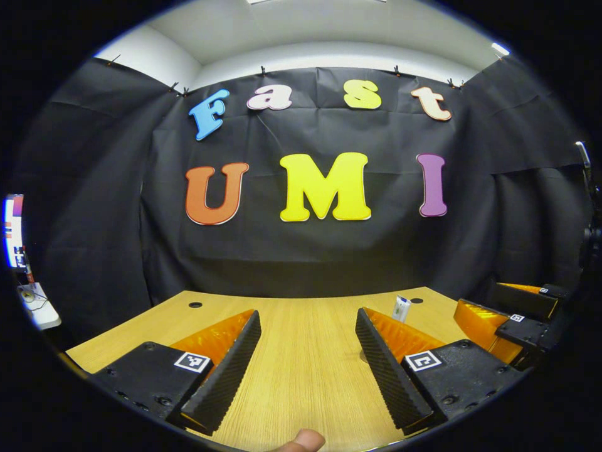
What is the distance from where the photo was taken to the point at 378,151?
61.3cm

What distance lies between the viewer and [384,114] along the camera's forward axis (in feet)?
2.02

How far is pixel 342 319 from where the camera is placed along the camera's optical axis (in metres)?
0.43

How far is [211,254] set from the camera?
63.1 cm

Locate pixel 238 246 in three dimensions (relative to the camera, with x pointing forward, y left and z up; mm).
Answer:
(635, 206, -75)

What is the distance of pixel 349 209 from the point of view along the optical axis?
61.3cm

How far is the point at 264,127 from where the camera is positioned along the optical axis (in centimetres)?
65.0

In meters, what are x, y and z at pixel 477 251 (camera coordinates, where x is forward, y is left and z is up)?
(0.536, -0.668, -0.105)

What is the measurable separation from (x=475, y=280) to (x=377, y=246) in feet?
1.55

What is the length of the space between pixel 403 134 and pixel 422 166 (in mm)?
154

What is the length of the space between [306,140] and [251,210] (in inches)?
12.82

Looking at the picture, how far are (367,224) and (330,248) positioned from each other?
5.81 inches

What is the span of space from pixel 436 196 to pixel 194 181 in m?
0.88

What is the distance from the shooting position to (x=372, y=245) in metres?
0.61

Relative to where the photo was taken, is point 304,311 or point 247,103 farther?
point 247,103

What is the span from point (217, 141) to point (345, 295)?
78.3 cm

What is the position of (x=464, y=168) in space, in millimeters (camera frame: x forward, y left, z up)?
(580, -660, 273)

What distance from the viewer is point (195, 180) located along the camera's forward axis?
2.111ft

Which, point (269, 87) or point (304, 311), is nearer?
point (304, 311)

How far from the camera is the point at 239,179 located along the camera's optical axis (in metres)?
0.66
